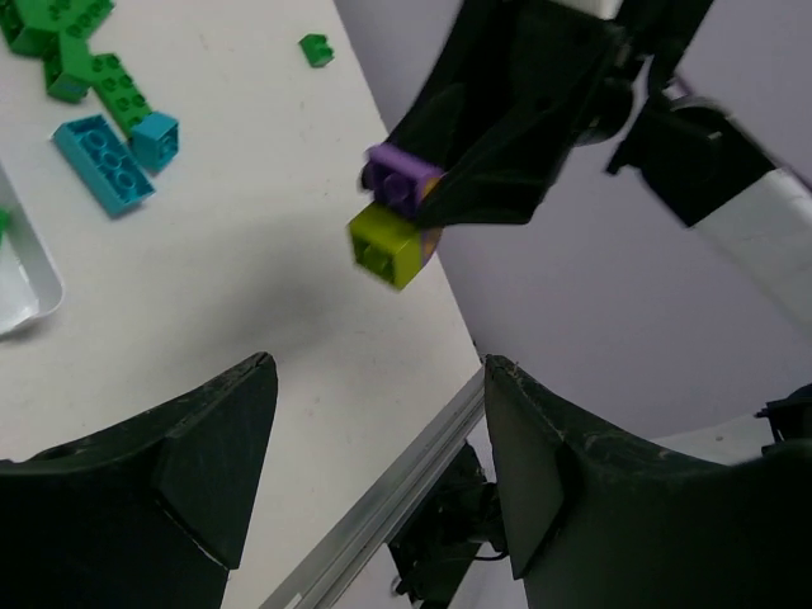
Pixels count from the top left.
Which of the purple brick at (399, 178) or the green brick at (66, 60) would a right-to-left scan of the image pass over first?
The purple brick.
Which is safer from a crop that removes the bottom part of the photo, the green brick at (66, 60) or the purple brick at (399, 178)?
The green brick.
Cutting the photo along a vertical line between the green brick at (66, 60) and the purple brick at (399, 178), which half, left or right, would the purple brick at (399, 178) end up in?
Right.
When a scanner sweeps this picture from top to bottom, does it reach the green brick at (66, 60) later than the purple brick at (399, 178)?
No.
